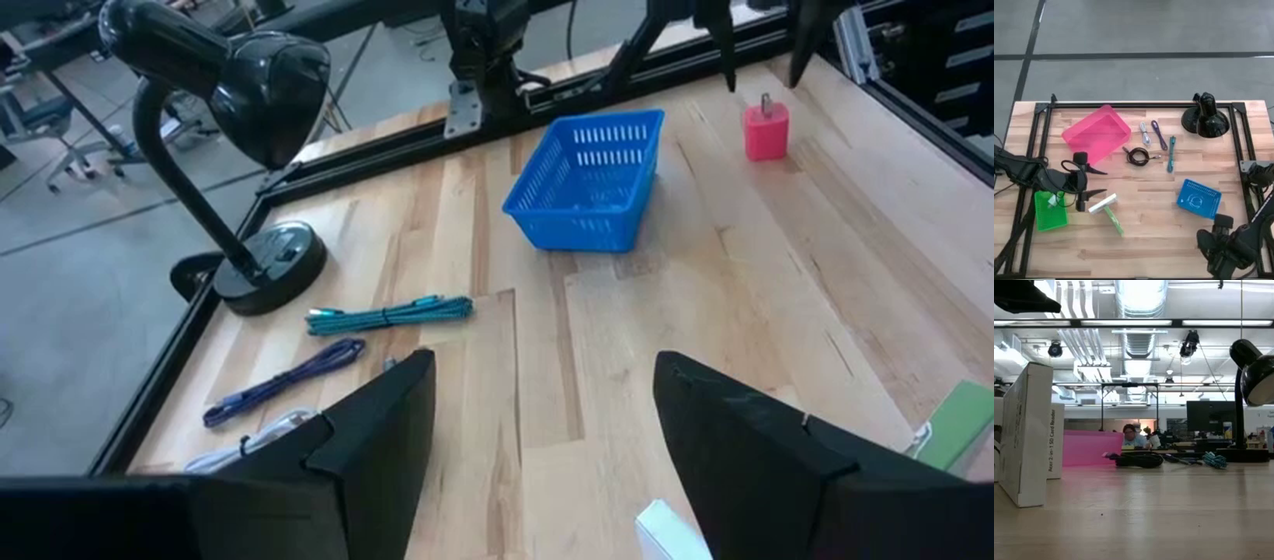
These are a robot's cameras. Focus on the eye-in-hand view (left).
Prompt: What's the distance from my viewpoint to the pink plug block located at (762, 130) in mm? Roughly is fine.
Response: 437 mm

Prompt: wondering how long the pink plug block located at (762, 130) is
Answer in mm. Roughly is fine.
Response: 57 mm

